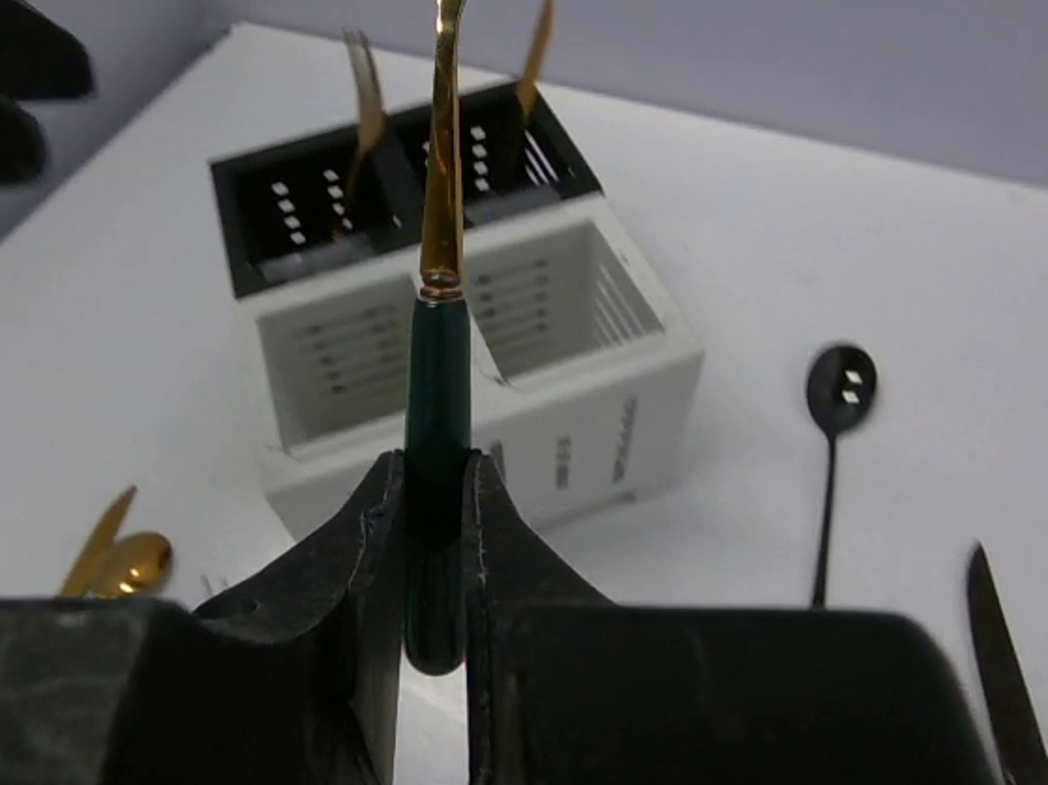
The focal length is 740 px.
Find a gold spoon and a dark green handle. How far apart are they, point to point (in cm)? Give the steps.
Gold spoon: at (137, 562), depth ~ 40.6 cm
Dark green handle: at (437, 424), depth ~ 13.6 cm
Offset in the image plane ~ 19.9 cm
Depth offset = 40.6 - 13.6 = 27.0 cm
Total distance = sqrt(offset in the image plane**2 + depth offset**2) = sqrt(19.9**2 + 27.0**2) = 33.5 cm
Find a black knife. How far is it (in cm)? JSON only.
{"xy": [1007, 703], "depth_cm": 33.2}
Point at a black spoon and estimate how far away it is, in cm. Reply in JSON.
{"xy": [842, 381], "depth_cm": 41.7}
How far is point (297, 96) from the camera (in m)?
0.653
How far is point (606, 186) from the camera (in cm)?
55.3
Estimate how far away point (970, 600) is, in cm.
35.9
